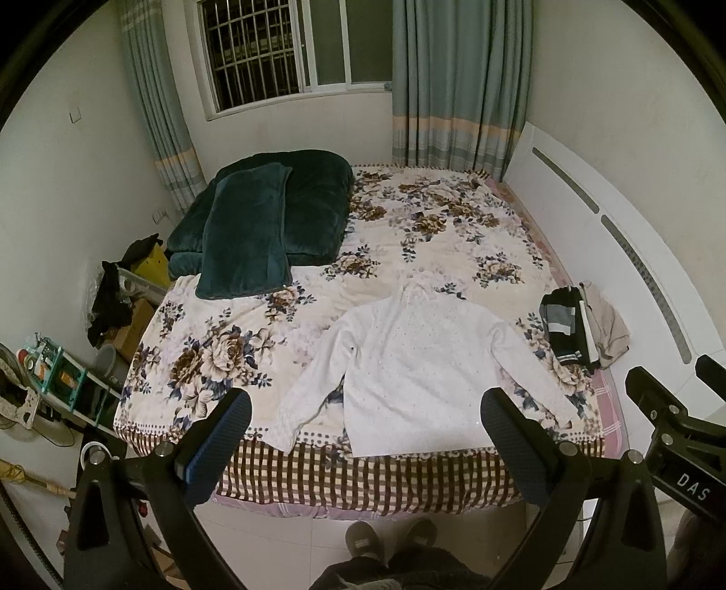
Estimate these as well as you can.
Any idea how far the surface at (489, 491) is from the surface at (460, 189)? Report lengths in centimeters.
It's about 141.8 cm.

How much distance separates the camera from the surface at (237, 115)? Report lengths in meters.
Roughly 1.415 m from the viewpoint.

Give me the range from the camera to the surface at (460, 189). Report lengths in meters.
Somewhere near 1.381 m.

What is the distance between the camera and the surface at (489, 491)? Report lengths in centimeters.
Somewhere near 54.6 cm.

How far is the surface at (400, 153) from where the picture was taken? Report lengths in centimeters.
It's about 160.4 cm away.

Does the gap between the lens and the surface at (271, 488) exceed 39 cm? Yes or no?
Yes

